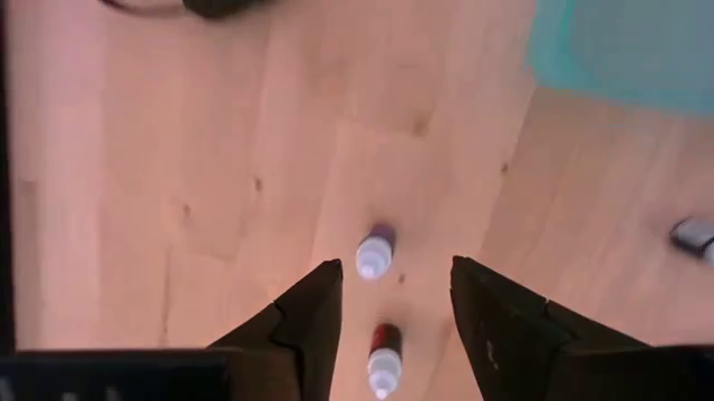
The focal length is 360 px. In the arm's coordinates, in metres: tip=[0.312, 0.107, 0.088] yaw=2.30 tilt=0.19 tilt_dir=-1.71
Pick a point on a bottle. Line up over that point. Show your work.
Bottle: at (385, 352)
Where the gripper would land: (399, 201)
Offset right in the image: about -0.007 m
Offset up in the image: about -0.085 m
Image right, in the arm's axes = (cos(yaw), sin(yaw)) = (cos(2.30), sin(2.30)) = (-0.666, 0.746)
Image up, in the arm's axes = (-sin(yaw), cos(yaw)) = (-0.746, -0.666)
Move = offset right * image right + offset up * image up = -0.007 * (-0.666, 0.746) + (-0.085) * (-0.746, -0.666) = (0.068, 0.051) m
Target = tip + move = (0.312, 0.107) + (0.068, 0.051) = (0.380, 0.158) m
Length of the move = sqrt(0.068^2 + 0.051^2) = 0.085 m
Lined up to begin with (within 0.02 m)? 0.085 >= 0.02, so no
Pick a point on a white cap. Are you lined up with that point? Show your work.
White cap: at (375, 248)
Where the gripper would land: (399, 201)
Offset right in the image: about -0.012 m
Offset up in the image: about -0.023 m
Image right, in the arm's axes = (cos(yaw), sin(yaw)) = (cos(2.30), sin(2.30)) = (-0.666, 0.746)
Image up, in the arm's axes = (-sin(yaw), cos(yaw)) = (-0.746, -0.666)
Move = offset right * image right + offset up * image up = -0.012 * (-0.666, 0.746) + (-0.023) * (-0.746, -0.666) = (0.025, 0.006) m
Target = tip + move = (0.312, 0.107) + (0.025, 0.006) = (0.337, 0.113) m
Length of the move = sqrt(0.025^2 + 0.006^2) = 0.026 m
Lined up (within 0.02 m)? 0.026 >= 0.02, so no
